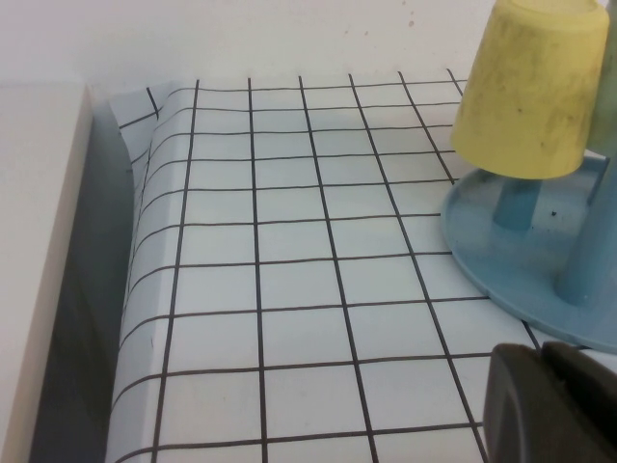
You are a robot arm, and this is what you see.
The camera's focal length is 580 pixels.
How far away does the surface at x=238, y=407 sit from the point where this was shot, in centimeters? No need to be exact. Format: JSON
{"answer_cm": 29}
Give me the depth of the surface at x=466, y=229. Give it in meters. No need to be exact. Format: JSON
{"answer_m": 0.39}
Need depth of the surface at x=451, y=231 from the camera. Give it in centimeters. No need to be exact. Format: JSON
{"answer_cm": 39}
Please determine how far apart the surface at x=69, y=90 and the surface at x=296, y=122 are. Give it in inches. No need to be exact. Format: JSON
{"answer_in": 9}
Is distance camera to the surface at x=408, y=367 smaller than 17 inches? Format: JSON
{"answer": true}
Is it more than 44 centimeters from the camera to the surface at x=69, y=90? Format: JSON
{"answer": true}
